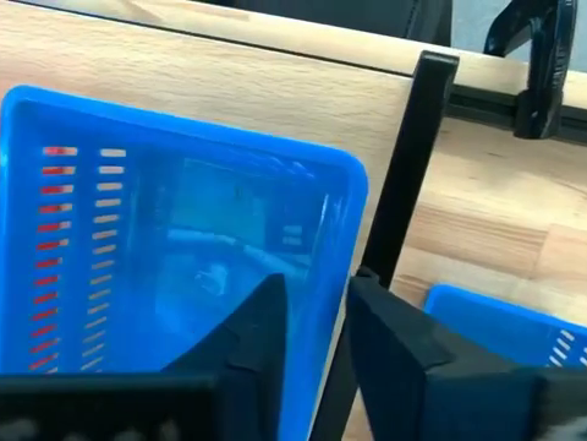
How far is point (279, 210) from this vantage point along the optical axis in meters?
0.162

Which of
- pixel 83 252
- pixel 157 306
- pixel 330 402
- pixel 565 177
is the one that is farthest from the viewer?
pixel 565 177

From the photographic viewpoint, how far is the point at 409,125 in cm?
12.1

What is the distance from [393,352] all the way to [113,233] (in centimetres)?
14.1

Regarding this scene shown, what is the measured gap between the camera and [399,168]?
0.123m

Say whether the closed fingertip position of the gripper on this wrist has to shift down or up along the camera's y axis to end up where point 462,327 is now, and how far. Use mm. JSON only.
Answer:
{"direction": "down", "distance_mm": 61}

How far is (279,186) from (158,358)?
0.101 metres

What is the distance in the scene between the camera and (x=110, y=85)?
0.173m

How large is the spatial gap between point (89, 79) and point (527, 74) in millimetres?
250

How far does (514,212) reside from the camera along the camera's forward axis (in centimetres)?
28.6

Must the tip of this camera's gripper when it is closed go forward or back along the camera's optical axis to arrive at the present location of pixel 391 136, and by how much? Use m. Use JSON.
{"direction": "forward", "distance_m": 0.042}

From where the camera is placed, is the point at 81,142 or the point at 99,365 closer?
the point at 81,142

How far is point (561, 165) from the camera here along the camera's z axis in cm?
27.4

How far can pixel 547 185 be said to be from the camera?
0.278 meters

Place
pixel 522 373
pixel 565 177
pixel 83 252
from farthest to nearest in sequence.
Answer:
pixel 565 177 → pixel 83 252 → pixel 522 373

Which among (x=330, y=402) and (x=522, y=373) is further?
(x=330, y=402)

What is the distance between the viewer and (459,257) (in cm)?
29.9

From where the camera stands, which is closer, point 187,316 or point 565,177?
point 187,316

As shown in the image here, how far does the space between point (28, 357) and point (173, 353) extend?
59mm

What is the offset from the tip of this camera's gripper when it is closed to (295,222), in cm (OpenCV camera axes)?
(-0.6, -1.8, 5.2)

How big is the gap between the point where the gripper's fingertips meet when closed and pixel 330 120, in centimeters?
7.4

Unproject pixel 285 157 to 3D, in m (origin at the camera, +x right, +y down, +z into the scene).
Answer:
(-0.002, -0.017, 0.105)

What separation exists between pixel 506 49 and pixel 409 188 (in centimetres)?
21.8

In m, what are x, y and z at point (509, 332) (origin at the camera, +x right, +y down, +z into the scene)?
(0.152, 0.079, 0.284)

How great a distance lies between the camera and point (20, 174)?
0.417 feet

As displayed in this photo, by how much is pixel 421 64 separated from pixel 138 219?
12.9cm

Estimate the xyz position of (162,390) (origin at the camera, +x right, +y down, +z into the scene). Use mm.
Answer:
(-11, 15, 34)
